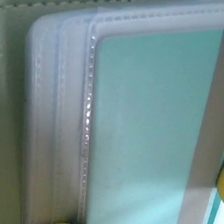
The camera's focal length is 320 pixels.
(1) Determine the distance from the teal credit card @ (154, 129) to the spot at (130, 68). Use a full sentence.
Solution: From the teal credit card @ (154, 129) to the spot at (130, 68) it is 2 centimetres.
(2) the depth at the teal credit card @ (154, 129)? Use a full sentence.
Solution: The range from the camera to the teal credit card @ (154, 129) is 9 centimetres.
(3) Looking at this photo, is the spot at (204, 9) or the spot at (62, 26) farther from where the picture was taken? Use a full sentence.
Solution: As for the spot at (204, 9) and the spot at (62, 26), the farther away is the spot at (204, 9).
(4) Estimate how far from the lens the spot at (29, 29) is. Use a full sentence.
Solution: Along the camera's viewing axis, the spot at (29, 29) is 6 centimetres out.
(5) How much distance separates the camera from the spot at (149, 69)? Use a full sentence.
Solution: The camera depth at the spot at (149, 69) is 8 centimetres.
